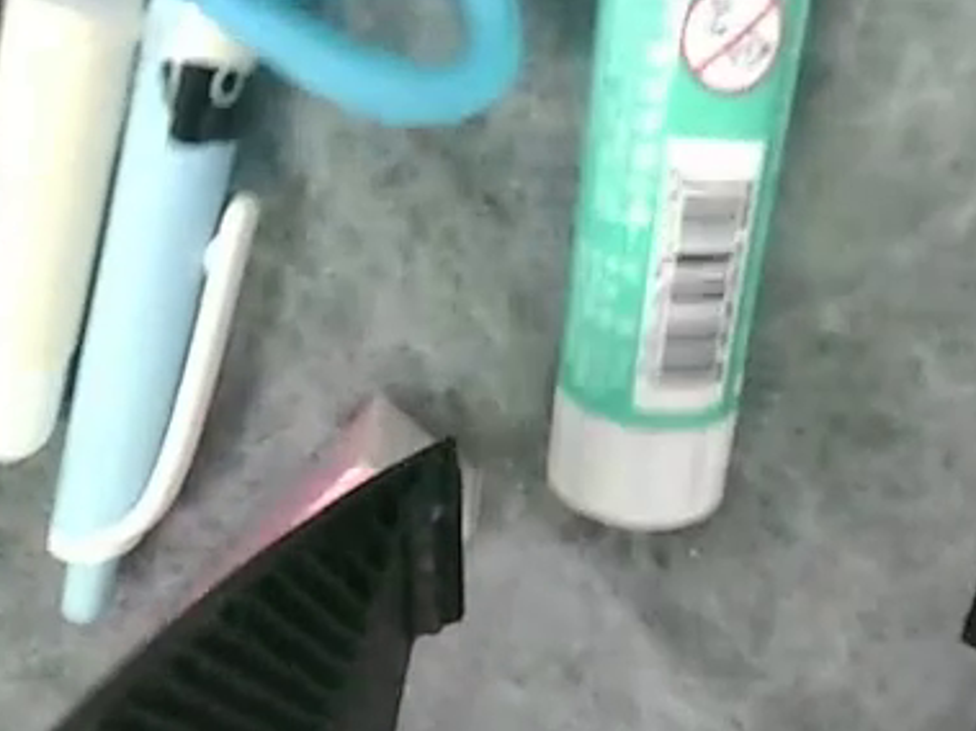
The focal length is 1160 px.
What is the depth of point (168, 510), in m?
0.149
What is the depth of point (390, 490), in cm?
12.1
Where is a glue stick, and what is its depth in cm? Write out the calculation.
Pixel: (706, 124)
Edge pixels: (590, 83), (788, 114)
Size in pixels = √((788 − 590)² + (114 − 83)²) = 200 px
Physical size ≈ 2.1 cm
Distance = focal length × physical size ÷ size in pixels = 1160 × 2.1 ÷ 200 = 12.2 cm
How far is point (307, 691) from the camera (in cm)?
9.6
